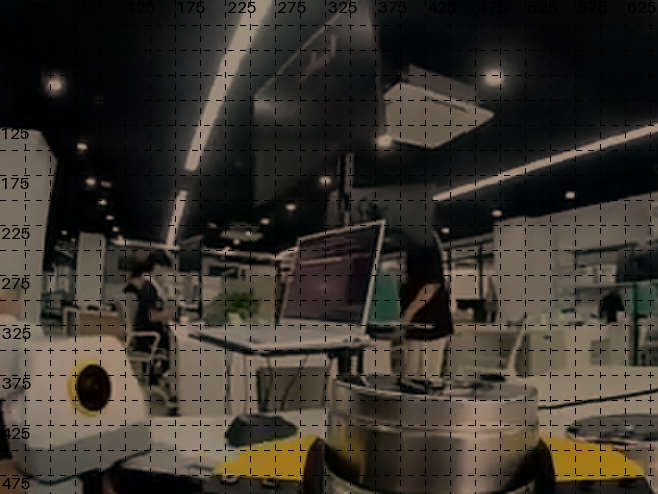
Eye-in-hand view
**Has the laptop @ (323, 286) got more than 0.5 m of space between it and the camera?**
Yes.

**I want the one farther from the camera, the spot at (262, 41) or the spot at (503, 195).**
The spot at (503, 195).

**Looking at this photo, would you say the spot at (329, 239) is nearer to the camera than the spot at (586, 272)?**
Yes.

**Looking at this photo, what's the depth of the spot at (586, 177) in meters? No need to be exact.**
4.8 m.

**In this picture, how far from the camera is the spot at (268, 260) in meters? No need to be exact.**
6.1 m.

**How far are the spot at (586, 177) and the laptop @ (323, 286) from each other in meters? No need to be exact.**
5.2 m.

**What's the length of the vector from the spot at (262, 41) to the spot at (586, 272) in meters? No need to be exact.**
4.7 m.

